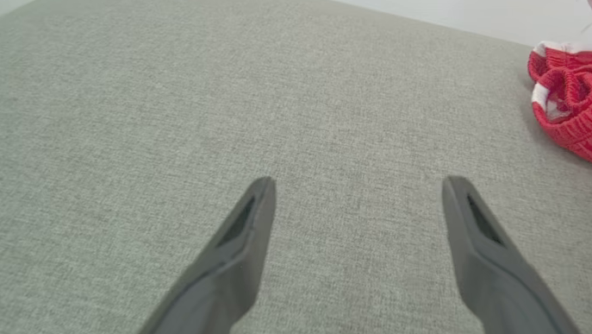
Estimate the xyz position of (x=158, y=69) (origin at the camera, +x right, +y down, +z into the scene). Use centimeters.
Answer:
(-8.9, -6.4, 28.4)

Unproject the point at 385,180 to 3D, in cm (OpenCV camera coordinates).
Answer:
(4.6, 0.7, 22.0)

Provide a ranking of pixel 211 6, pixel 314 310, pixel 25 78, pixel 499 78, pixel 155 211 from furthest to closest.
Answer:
1. pixel 211 6
2. pixel 499 78
3. pixel 25 78
4. pixel 155 211
5. pixel 314 310

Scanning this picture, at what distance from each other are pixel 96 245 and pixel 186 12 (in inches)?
9.16

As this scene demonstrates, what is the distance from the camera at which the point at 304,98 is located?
0.27 metres

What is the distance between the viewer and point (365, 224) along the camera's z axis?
20.1 centimetres

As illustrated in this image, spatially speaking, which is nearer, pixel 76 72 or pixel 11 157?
pixel 11 157

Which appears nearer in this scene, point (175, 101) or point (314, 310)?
point (314, 310)

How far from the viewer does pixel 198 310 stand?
0.244 feet

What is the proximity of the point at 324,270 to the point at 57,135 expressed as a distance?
157mm

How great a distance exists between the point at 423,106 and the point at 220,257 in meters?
0.22

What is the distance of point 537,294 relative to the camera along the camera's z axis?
6.7cm

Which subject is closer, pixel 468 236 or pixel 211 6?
pixel 468 236

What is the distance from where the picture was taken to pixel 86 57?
0.29m

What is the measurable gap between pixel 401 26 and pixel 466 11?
23.9cm

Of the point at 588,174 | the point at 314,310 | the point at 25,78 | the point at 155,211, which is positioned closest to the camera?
the point at 314,310

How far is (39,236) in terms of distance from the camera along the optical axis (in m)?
0.19

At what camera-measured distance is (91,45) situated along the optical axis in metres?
0.31

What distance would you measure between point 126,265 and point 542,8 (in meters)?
0.60

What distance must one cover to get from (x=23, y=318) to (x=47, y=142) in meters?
0.10

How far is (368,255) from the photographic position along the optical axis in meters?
0.19

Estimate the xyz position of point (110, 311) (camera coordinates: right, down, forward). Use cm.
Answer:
(-7.0, 5.5, 17.2)

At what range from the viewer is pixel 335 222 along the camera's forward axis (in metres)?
0.20
